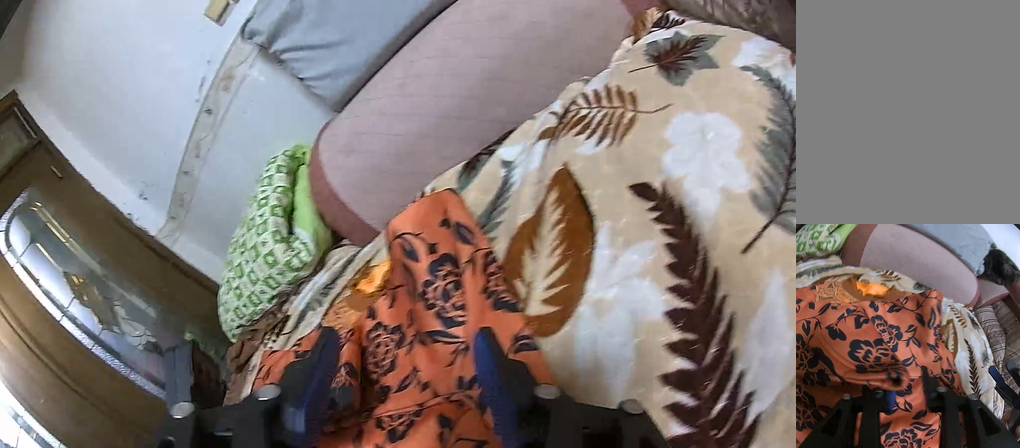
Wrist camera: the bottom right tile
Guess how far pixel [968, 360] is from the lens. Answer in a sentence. Relative to the camera, pixel [968, 360] sits at a depth of 297 mm.
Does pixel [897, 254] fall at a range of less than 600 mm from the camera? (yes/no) yes
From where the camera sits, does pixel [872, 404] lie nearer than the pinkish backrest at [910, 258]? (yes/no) yes
